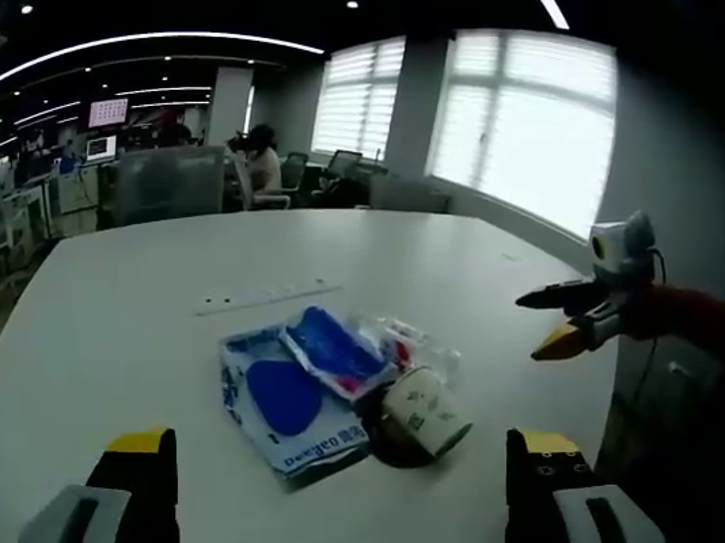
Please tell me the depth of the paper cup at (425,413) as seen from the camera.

around 26.7cm

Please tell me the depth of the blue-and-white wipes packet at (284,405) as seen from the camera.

around 28.8cm

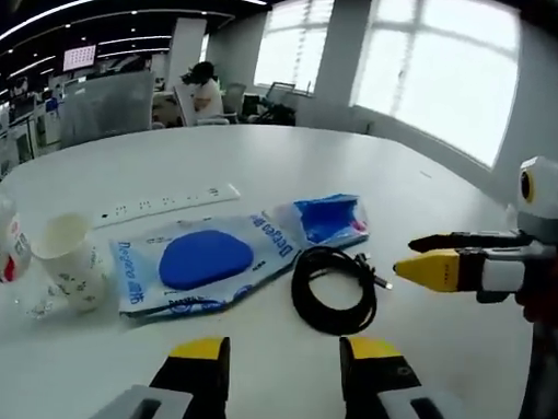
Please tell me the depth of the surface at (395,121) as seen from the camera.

around 208.0cm

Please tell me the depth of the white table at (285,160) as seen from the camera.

around 60.9cm

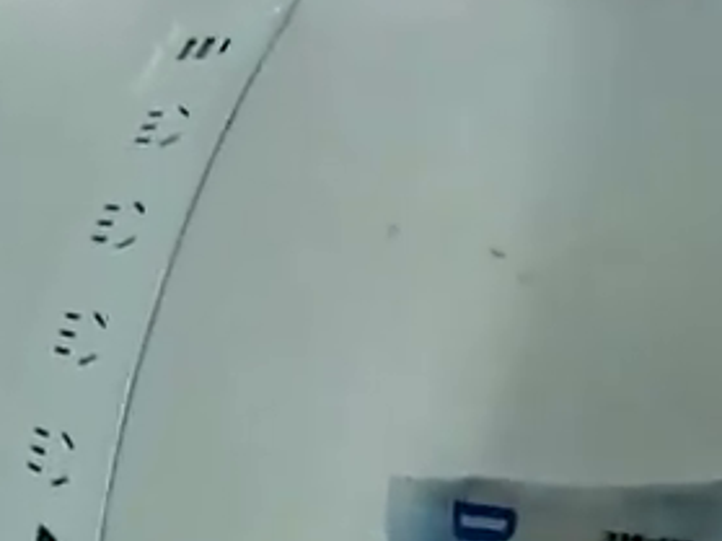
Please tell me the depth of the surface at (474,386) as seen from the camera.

around 15.2cm

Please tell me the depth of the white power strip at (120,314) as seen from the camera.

around 19.6cm

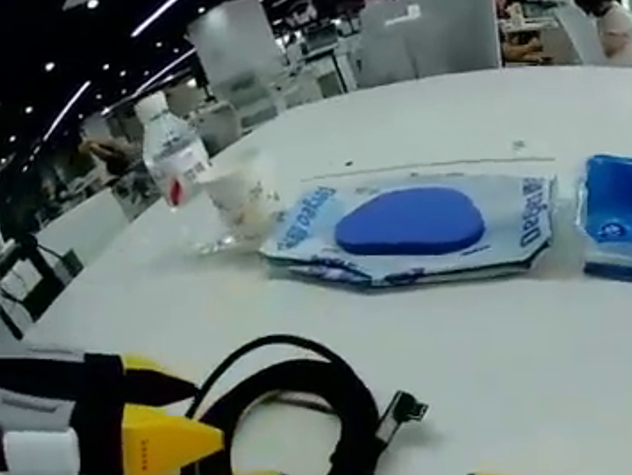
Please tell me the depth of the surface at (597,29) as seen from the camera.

around 138.4cm

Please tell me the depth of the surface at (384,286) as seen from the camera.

around 24.4cm

